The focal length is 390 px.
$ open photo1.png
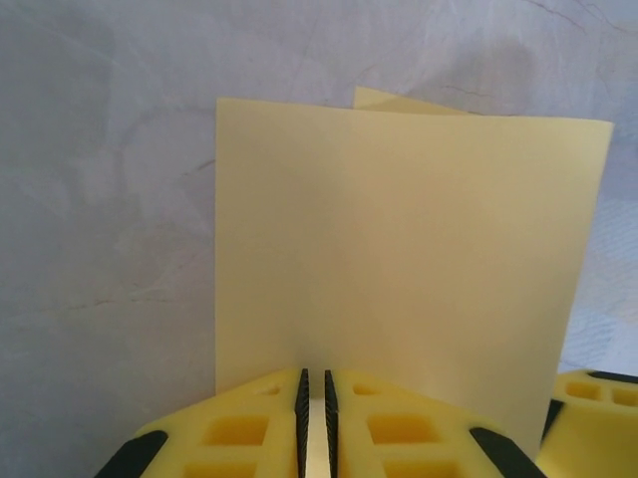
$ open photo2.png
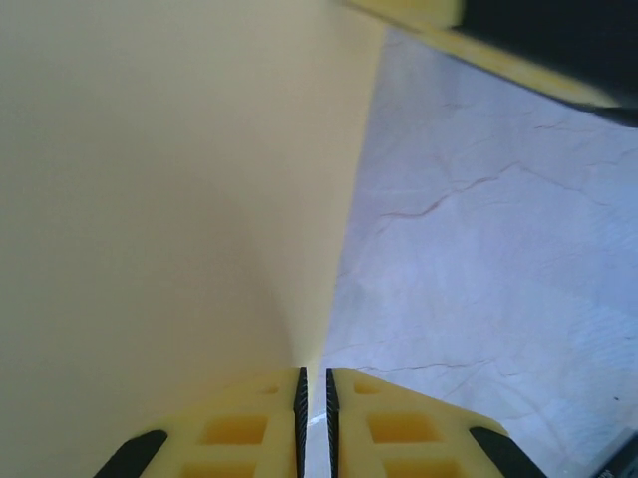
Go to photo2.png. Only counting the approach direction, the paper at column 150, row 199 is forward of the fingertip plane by 0.3 inches.
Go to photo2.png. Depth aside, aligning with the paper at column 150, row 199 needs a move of 1.3 inches to the left and 1.8 inches up.
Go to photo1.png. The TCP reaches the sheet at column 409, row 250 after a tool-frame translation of 1.0 inches to the right, 1.0 inches up and 0.9 inches forward.
